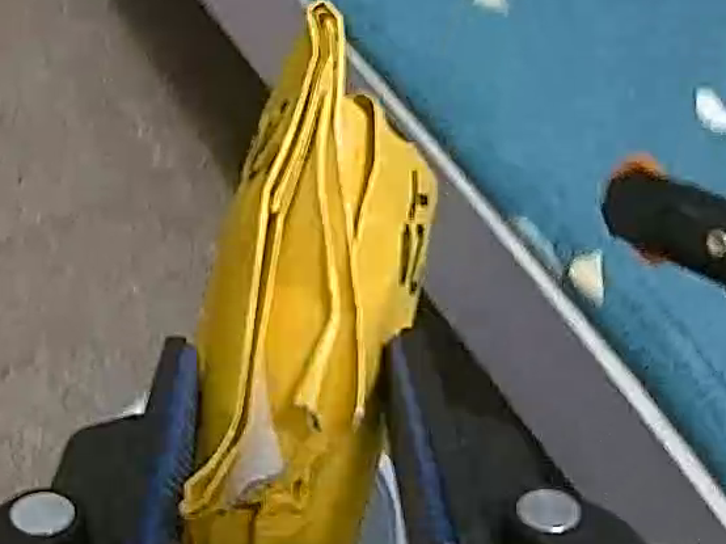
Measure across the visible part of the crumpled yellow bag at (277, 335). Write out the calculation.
True size ≈ 2.7 cm
Edge pixels: (199, 316), (380, 360)
Size in pixels = √((380 − 199)² + (360 − 316)²) = 186 px
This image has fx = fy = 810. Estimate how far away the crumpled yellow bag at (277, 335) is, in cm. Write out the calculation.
Depth = focal length × true size / size in pixels = 810 × 2.7 / 186 = 11.8 cm
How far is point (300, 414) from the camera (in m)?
0.104
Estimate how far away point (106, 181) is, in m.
1.002
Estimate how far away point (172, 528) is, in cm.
8.3
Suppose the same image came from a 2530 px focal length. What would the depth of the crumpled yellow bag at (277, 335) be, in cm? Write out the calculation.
Depth = focal length × true size / size in pixels = 2530 × 2.7 / 186 = 36.7 cm
